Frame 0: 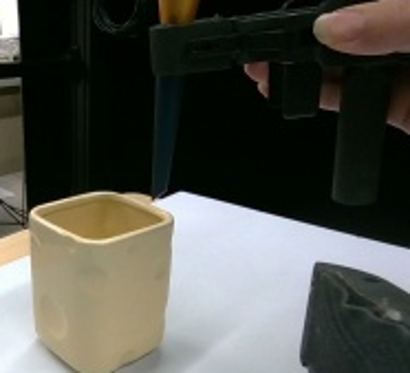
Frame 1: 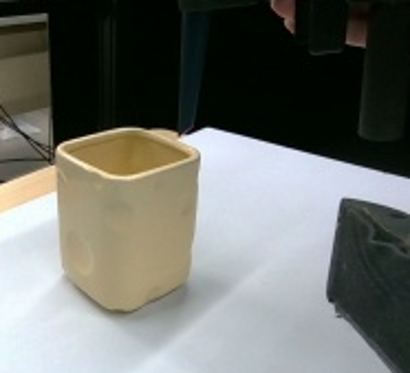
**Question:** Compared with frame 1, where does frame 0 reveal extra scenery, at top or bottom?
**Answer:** top

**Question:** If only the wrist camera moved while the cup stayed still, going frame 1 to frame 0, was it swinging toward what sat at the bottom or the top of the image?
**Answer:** the top

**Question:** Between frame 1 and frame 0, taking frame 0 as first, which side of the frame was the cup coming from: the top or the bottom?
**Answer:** the bottom

